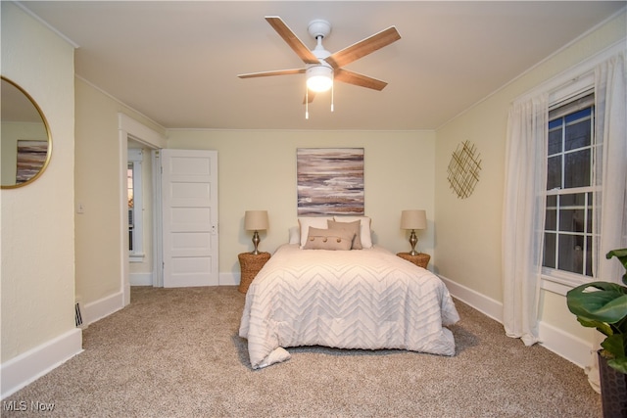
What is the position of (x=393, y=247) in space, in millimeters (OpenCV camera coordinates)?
(1215, 581, 4430)

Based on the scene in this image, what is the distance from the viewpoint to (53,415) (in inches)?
60.7

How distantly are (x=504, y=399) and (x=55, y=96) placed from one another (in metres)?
3.45

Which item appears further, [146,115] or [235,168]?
[235,168]

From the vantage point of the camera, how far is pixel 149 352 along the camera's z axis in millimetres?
2232

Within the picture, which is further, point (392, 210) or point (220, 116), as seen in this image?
point (392, 210)

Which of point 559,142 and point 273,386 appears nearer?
point 273,386

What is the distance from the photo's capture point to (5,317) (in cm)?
169

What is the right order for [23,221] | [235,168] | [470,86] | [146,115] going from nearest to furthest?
[23,221]
[470,86]
[146,115]
[235,168]

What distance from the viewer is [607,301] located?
1.30 m

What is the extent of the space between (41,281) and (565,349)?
367cm

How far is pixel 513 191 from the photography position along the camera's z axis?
253cm

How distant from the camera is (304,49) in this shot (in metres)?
1.68

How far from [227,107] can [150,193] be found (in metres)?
1.96

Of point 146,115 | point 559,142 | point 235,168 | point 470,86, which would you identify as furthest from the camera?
point 235,168

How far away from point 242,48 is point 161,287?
346 centimetres

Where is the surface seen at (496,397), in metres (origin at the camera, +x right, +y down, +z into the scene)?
(1.06, 1.10, 1.69)

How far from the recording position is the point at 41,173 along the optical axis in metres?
1.89

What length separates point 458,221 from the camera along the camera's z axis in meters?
3.69

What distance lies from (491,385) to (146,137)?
14.0 feet

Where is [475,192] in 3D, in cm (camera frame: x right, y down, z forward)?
(184, -19, 331)

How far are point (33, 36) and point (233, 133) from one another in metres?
2.55

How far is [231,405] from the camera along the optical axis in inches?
64.2
